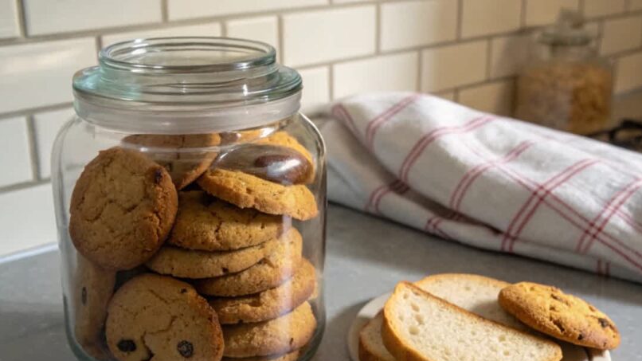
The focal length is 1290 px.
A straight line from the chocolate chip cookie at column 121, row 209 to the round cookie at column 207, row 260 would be 0.059 m long.
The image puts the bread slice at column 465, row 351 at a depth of 0.802 m.
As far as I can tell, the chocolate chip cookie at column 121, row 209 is 0.748 m from the camera.
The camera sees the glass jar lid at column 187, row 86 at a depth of 0.741 m.
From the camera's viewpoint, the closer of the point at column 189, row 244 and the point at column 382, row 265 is the point at column 189, row 244.
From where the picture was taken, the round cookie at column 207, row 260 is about 0.742 m away.
